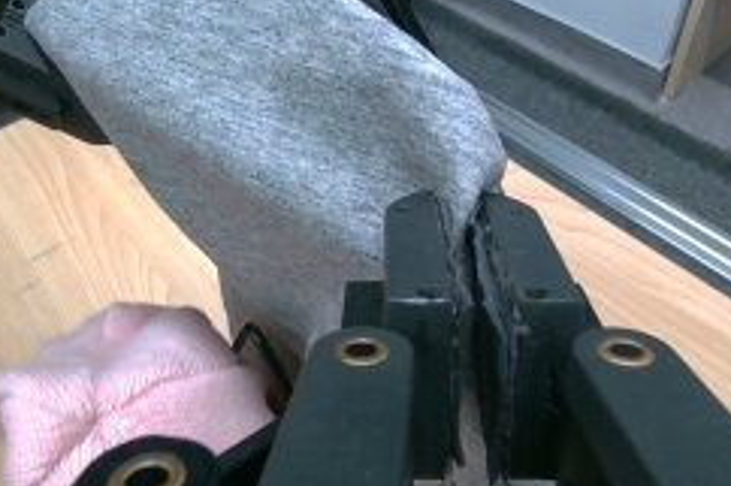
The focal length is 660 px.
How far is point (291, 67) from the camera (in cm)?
12.7
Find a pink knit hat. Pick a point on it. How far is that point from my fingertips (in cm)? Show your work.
Where the fingertips would meet: pixel (452, 243), depth ≈ 11.2 cm
Pink knit hat: pixel (140, 378), depth ≈ 15.2 cm
Forward = object depth - fingertip depth = 15.2 - 11.2 = 4.0 cm
Right of the fingertips ≈ -6.9 cm
Down from the fingertips ≈ 3.4 cm
Distance = sqrt(forward^2 + right^2 + down^2) = sqrt(4.0^2 + (-6.9)^2 + 3.4^2) = 8.7 cm
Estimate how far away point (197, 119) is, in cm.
13.6
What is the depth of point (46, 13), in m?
0.153
